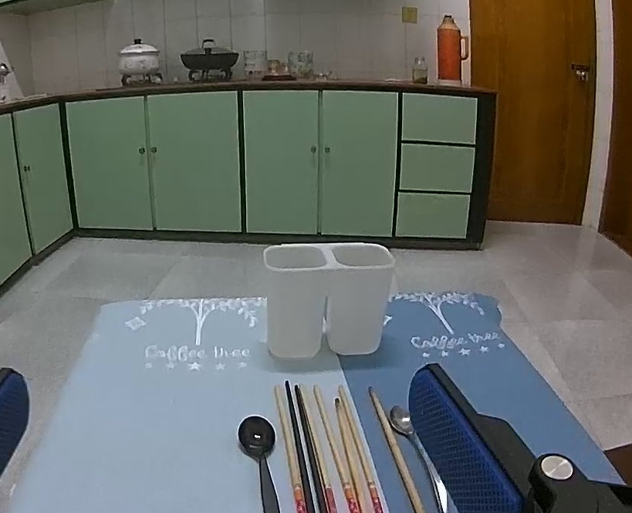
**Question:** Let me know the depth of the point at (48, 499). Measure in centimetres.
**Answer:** 32.8

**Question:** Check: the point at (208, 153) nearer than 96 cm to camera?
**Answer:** No

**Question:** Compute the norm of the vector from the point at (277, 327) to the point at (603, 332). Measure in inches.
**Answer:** 62.8

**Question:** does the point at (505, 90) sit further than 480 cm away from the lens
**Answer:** No

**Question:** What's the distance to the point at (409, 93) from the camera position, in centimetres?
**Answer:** 204.3

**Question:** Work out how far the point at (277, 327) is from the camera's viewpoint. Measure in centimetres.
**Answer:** 55.9

